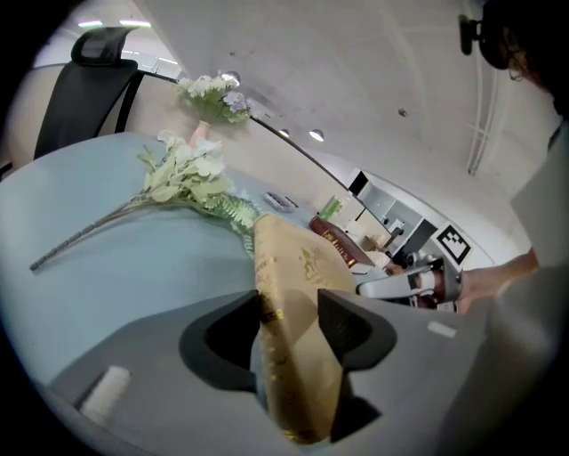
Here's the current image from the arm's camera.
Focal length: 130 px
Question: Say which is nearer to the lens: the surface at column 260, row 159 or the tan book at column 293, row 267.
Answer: tan book at column 293, row 267

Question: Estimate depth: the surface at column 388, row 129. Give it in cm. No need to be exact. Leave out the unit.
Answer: 279

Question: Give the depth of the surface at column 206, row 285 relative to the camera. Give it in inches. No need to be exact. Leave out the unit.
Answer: 5

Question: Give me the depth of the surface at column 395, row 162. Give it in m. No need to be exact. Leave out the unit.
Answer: 2.88

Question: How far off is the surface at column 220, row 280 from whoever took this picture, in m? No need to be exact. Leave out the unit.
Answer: 0.14

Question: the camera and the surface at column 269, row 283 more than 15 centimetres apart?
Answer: Nope.

